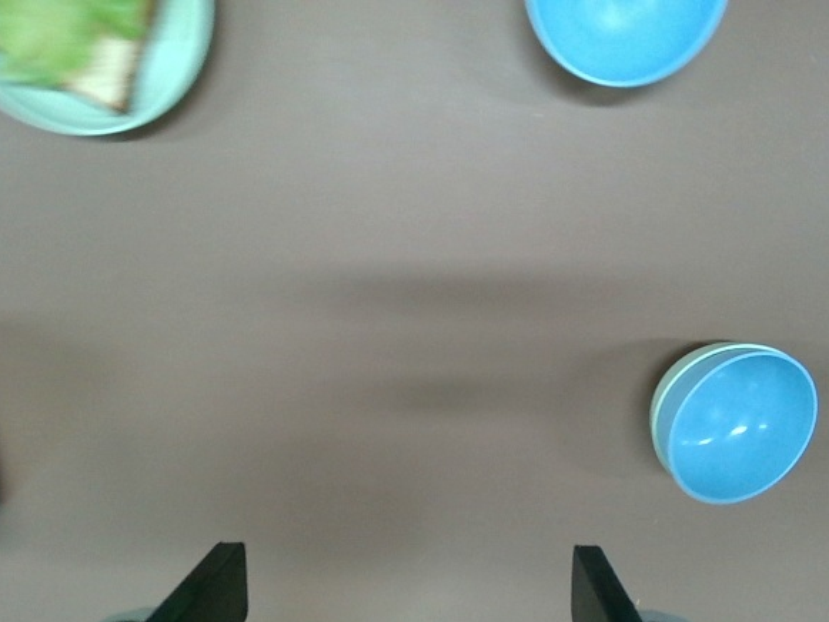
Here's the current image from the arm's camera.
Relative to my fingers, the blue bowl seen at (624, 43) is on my right.
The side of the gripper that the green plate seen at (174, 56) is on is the left.
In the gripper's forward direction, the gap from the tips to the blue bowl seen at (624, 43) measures 272 millimetres.
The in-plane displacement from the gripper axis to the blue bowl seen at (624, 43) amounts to 143 millimetres right and 268 millimetres up.
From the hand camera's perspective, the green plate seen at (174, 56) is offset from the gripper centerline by 262 millimetres up.
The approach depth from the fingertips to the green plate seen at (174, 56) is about 277 millimetres.
